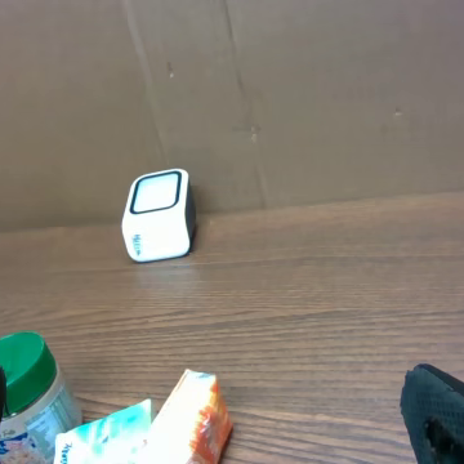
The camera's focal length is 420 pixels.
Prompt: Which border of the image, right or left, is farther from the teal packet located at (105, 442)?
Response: Right

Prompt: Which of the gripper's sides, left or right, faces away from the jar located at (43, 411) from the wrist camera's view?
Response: Right

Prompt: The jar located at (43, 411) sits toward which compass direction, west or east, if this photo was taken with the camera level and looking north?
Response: West

